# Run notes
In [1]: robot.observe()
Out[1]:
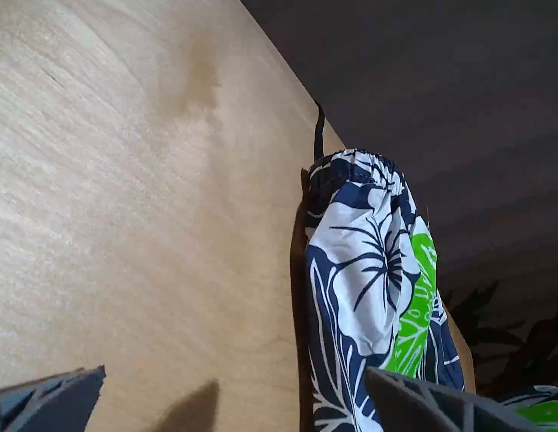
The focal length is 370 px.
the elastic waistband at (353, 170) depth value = 27.4 cm
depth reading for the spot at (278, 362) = 21.5 cm
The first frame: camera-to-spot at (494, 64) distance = 84.8 cm
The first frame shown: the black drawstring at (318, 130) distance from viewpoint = 39.0 cm
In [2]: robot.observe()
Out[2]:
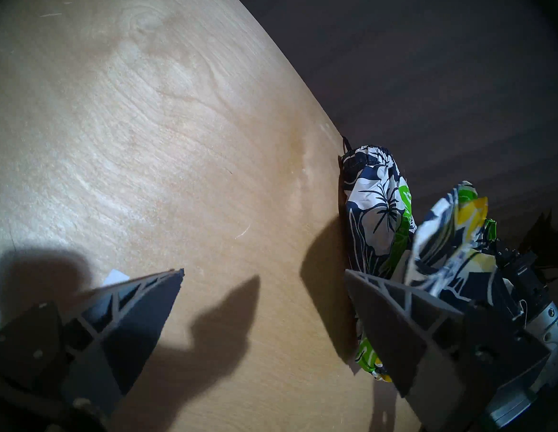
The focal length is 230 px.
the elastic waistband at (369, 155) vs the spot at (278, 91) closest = the spot at (278, 91)
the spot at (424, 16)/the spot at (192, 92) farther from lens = the spot at (424, 16)
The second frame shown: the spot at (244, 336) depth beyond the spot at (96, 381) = 10.6 cm
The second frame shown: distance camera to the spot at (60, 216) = 9.1 cm
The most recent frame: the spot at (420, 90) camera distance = 75.9 cm
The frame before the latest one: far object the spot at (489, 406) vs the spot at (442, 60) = the spot at (442, 60)
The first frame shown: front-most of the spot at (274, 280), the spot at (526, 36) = the spot at (274, 280)
